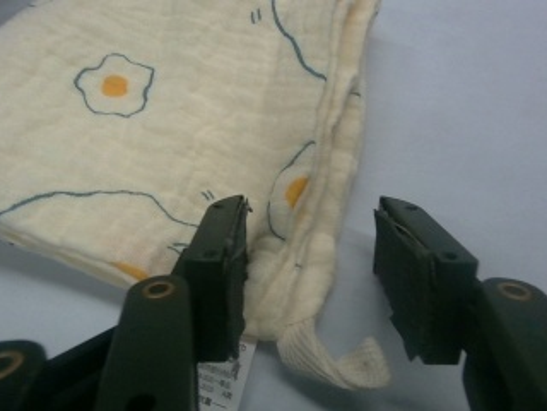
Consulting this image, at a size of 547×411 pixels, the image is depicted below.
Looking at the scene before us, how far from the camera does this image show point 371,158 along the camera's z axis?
0.130 meters

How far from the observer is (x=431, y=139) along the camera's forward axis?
0.132 meters

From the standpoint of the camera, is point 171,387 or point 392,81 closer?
point 171,387

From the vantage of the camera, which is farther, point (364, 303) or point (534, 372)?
point (364, 303)

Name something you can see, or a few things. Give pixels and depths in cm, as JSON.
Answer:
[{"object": "printed label", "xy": [217, 377], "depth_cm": 9.2}, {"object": "cloth", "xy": [130, 146], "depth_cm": 12.0}]

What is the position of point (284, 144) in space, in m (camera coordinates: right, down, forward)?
(0.003, -0.018, 0.112)

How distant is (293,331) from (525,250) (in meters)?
0.078

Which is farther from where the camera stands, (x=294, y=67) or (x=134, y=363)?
(x=294, y=67)

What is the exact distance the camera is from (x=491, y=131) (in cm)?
13.2

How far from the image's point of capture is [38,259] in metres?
0.121

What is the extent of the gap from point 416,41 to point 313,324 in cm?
13.0

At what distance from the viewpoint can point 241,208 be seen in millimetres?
93

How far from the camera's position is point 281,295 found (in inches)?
3.45

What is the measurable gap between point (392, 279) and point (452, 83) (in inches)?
3.81

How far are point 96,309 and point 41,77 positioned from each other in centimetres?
8.5

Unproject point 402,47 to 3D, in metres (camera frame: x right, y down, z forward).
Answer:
(0.055, -0.067, 0.155)

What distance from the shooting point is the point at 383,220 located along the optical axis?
0.091 meters

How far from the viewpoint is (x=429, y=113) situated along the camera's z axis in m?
0.138
